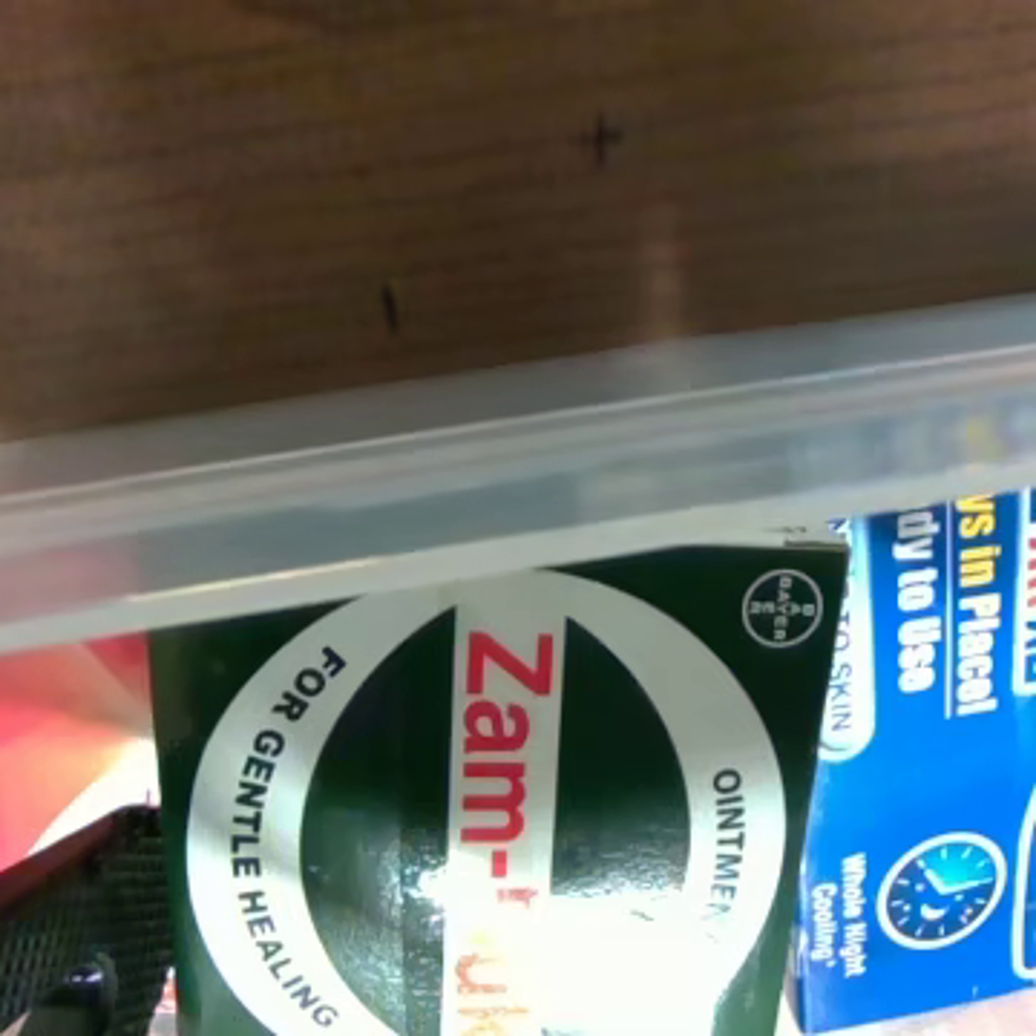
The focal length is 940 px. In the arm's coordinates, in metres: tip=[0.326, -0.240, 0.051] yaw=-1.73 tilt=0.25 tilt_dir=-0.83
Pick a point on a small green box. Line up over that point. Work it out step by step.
Small green box: pixel (493, 761)
Where the gripper would land: (596, 851)
Gap right in the image ≈ -0.010 m
Gap up in the image ≈ 0.015 m
Image right, in the arm's axes = (cos(yaw), sin(yaw)) = (cos(-1.73), sin(-1.73)) = (-0.159, -0.987)
Image up, in the arm's axes = (-sin(yaw), cos(yaw)) = (0.987, -0.159)
Move = gap right × image right + gap up × image up = -0.010 × (-0.159, -0.987) + 0.015 × (0.987, -0.159) = (0.016, 0.007) m
Goal = tip + move = (0.326, -0.240) + (0.016, 0.007) = (0.342, -0.233) m
Distance to move = √(0.016² + 0.007²) = 0.017 m
Lined up already (within 0.02 m)? 0.017 < 0.02, so yes
